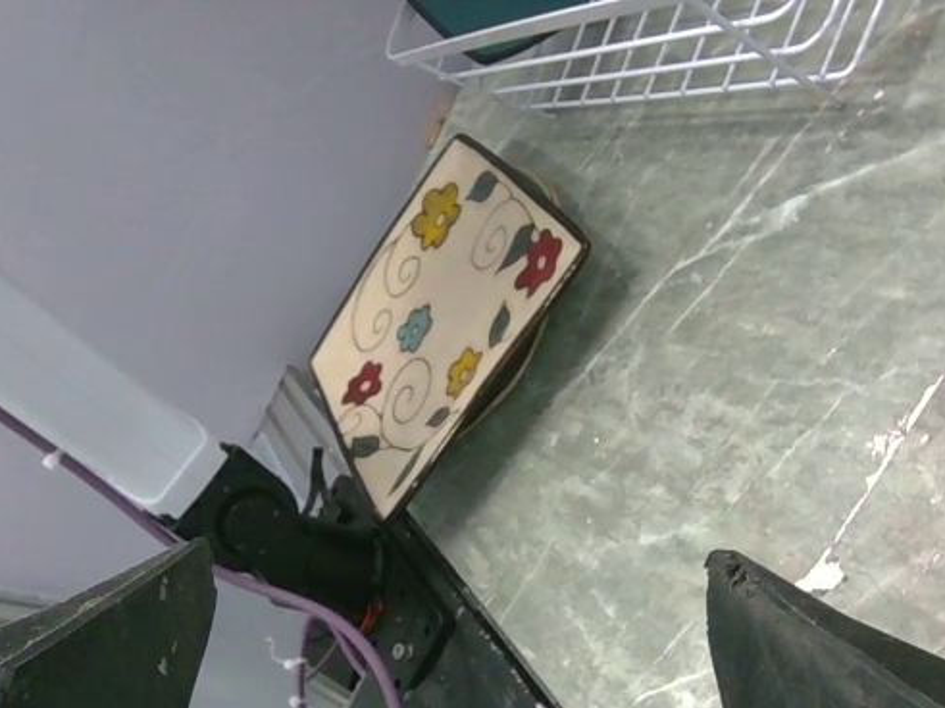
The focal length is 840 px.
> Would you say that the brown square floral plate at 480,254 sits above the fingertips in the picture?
yes
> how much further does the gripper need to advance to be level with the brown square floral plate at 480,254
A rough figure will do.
14 inches
